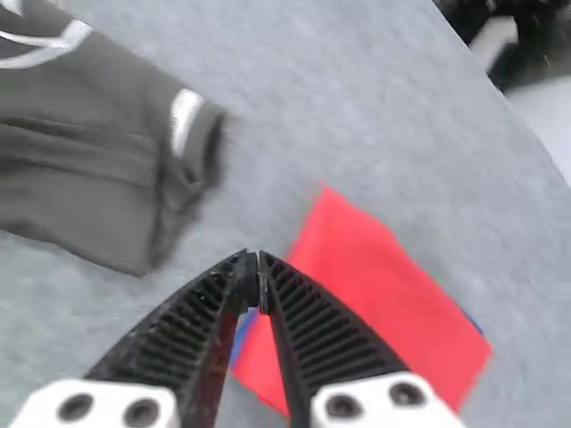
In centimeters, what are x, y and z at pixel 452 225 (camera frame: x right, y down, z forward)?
(15.3, 1.4, 36.1)

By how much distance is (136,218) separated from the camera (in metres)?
0.271

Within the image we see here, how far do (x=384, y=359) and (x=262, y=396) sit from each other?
0.588 feet

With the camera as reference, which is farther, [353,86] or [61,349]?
[353,86]

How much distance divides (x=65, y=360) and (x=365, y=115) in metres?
0.278

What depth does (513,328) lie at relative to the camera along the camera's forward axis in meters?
0.387

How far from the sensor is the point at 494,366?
379 mm

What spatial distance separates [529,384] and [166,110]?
417 mm

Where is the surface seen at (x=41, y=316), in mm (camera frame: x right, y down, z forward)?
(-149, 66, 253)

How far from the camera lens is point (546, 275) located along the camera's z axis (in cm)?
40.0

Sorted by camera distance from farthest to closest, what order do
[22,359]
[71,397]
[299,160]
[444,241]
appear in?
[444,241] > [299,160] > [22,359] > [71,397]

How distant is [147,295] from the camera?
0.900 feet

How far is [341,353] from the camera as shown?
9.1 cm

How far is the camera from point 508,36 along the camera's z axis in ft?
3.165

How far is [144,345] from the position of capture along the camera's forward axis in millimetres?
89

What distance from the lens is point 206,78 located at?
0.286m

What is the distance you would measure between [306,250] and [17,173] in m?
0.187

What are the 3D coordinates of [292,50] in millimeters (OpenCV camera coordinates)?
(9, -121, 308)

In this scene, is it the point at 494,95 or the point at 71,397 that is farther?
the point at 494,95

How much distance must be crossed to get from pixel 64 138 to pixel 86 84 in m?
0.038

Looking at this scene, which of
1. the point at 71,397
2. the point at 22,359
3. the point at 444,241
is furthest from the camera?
the point at 444,241

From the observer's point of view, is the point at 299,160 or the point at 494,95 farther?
the point at 494,95

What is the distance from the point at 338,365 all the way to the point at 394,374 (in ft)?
0.040
